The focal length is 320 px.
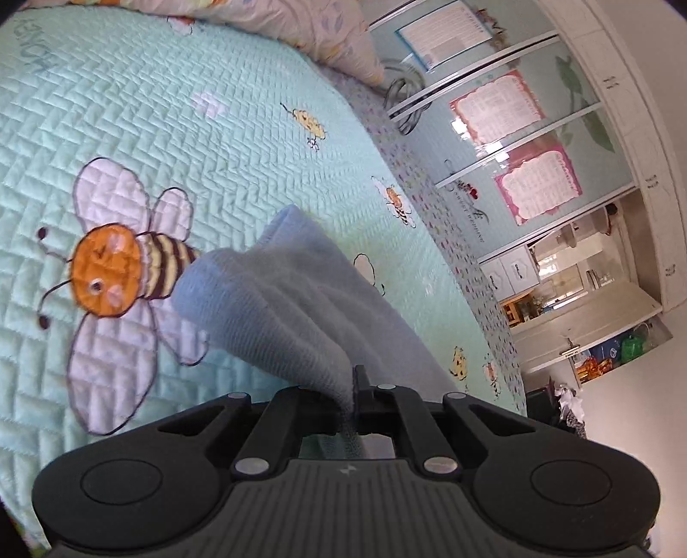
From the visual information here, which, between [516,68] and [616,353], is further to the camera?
[616,353]

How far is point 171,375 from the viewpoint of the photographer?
177mm

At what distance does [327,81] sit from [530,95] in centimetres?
197.6

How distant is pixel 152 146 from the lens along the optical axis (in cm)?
22.3

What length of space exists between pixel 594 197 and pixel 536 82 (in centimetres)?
100.9

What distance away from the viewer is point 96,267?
156mm

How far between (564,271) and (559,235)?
568 millimetres

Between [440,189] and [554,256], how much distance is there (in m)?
1.498

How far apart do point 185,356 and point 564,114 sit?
272.7 centimetres

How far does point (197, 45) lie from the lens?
32.3cm

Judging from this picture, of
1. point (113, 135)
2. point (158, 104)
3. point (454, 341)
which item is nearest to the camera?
point (113, 135)

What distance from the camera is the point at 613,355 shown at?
7.243 feet

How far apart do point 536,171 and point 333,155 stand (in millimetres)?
2187

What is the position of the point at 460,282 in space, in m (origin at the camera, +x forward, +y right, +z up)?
(1.016, 0.373, 0.046)

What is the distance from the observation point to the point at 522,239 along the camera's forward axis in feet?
7.514

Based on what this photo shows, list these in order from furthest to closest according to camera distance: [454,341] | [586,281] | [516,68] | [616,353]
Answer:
[586,281] → [616,353] → [516,68] → [454,341]

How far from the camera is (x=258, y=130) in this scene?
0.375m

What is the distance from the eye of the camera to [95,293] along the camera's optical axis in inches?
5.93

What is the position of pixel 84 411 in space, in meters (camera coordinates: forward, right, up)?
(0.120, -0.141, -0.062)

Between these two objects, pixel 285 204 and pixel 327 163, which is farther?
pixel 327 163

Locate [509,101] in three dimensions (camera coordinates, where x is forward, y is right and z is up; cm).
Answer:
(185.2, 120.2, 145.0)

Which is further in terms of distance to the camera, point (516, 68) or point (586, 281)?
point (586, 281)

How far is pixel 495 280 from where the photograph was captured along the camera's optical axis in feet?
8.257
